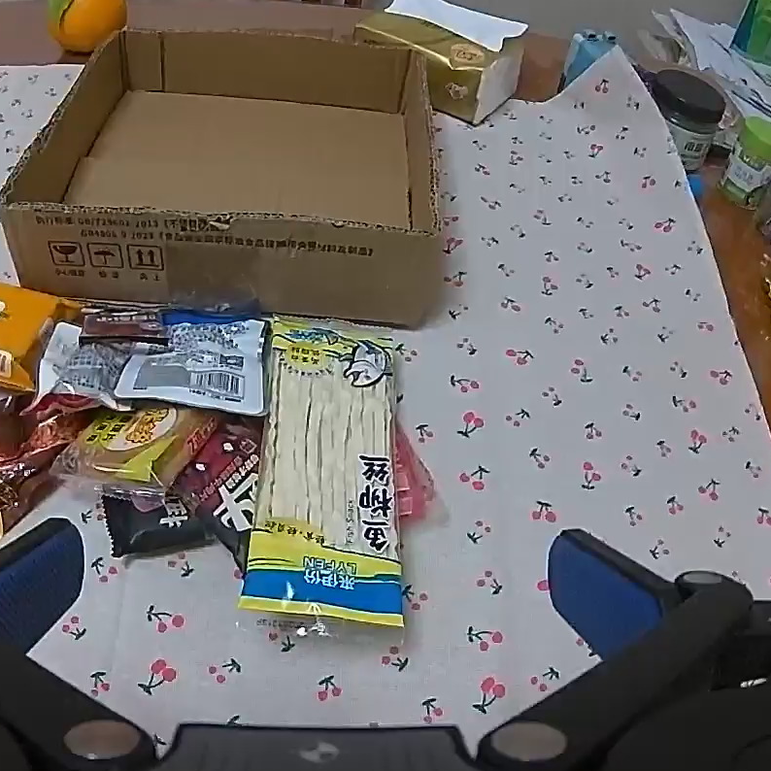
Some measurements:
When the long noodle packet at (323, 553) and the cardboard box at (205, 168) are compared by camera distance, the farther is the cardboard box.
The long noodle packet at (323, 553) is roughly 6.2 cm across.
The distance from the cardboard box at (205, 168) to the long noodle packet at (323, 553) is 32.2 cm.
